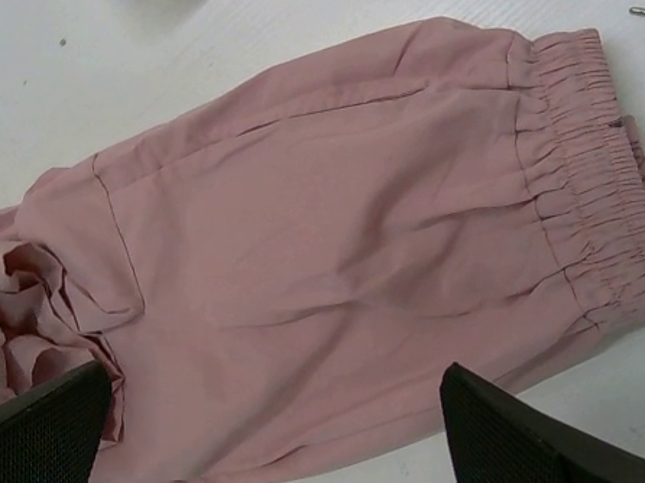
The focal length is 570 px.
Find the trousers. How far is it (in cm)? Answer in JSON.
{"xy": [326, 242], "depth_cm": 33.1}
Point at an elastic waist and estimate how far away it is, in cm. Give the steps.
Pixel: (600, 198)
Opposite edges: (537, 41), (641, 318)
Span in pixels = √((641 − 537)² + (318 − 41)²) = 296 px
Real span ≈ 15.0 cm
Distance = focal length × real span ÷ span in pixels = 570 × 15.0 ÷ 296 = 28.9 cm
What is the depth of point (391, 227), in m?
0.319
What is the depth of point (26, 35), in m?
0.479
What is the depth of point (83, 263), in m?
0.431
